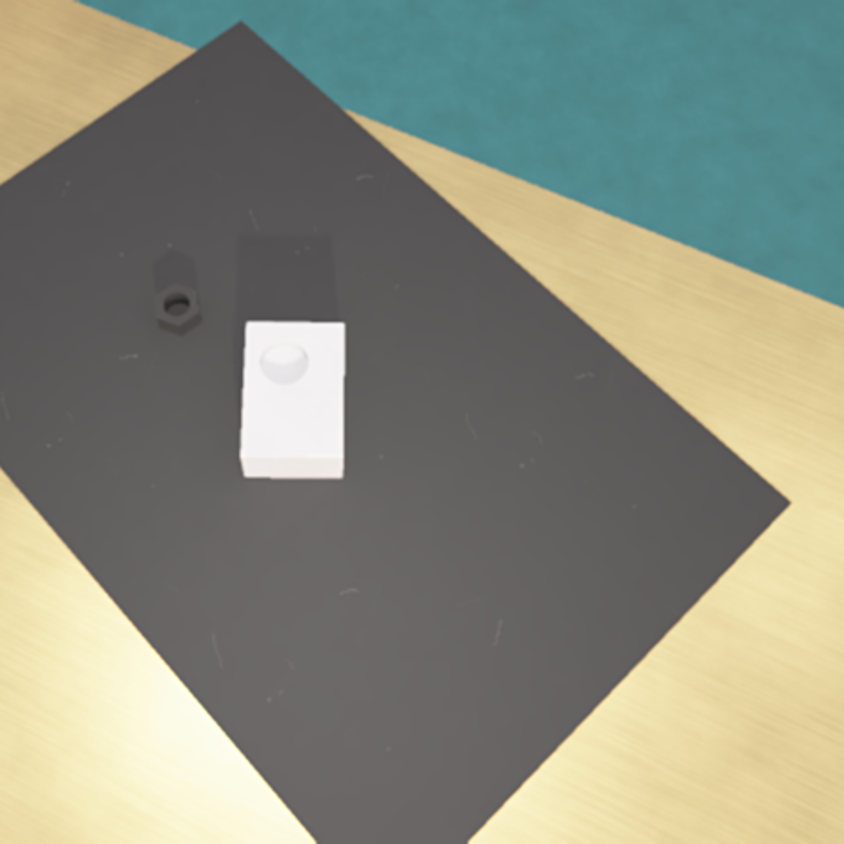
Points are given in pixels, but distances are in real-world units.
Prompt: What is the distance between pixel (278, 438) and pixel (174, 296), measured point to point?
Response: 124 mm

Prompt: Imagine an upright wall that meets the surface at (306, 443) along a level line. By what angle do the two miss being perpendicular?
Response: 0°

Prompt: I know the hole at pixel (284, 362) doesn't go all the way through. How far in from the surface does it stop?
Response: 7 mm

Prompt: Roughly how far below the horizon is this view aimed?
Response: 67°

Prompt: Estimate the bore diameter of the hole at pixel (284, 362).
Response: 28 mm

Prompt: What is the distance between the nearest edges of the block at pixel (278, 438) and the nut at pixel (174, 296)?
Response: 35 mm

